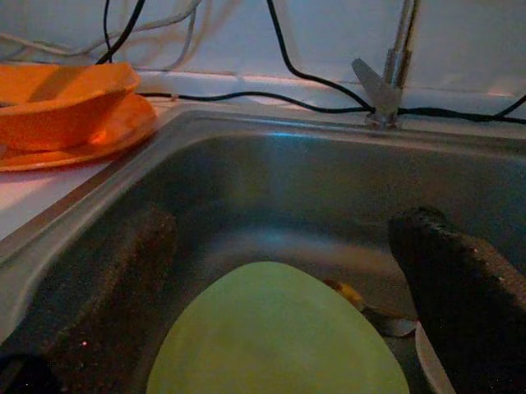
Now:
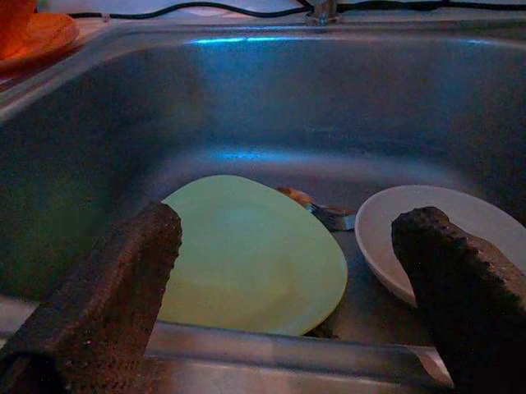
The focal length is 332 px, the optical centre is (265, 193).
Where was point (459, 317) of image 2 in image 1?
on the gripper
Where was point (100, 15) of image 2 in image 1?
[170, 95]
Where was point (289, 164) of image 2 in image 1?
[336, 254]
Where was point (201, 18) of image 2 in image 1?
[264, 107]
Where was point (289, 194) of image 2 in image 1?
[340, 290]
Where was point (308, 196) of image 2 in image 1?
[359, 294]
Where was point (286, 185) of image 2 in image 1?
[336, 279]
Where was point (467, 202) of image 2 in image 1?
out of view
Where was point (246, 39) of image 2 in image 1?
[308, 136]
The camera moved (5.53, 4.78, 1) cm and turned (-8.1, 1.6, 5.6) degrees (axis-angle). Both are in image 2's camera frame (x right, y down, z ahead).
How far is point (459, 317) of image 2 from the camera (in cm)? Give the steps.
Match in image 1: it moves with the camera, so can't triangulate
Depth ~ 7.5 cm
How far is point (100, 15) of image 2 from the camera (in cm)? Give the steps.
Match in image 1: (170, 95)
Lens distortion: small
Corrected for the turn = (170, 95) rotated by (8.1, -1.6, -5.6) degrees = (143, 51)
Parallax in x = 143 - 100 = 43 px
Pixels from centre = 143 - 265 = -122 px
Depth = (focal length * move right - pixels from centre * move ahead) / parallax = (332 * 5.53 - (-122) * 1) / 43 = (1835.96 - (-122)) / 43 = 1957.96 / 43 = 45.5 cm
